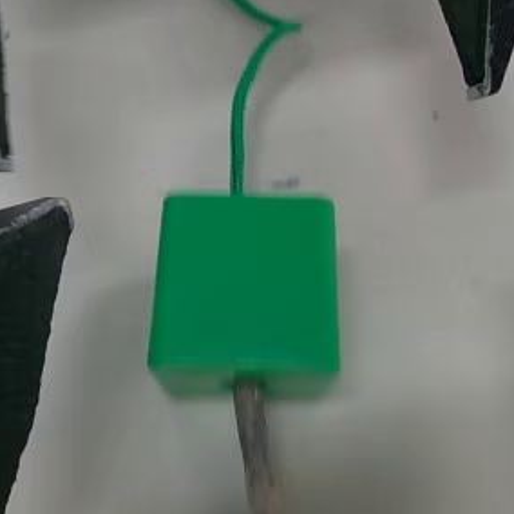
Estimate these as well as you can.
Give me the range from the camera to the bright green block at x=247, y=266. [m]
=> ~0.111 meters
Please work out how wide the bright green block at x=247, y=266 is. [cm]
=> ~2.8 centimeters
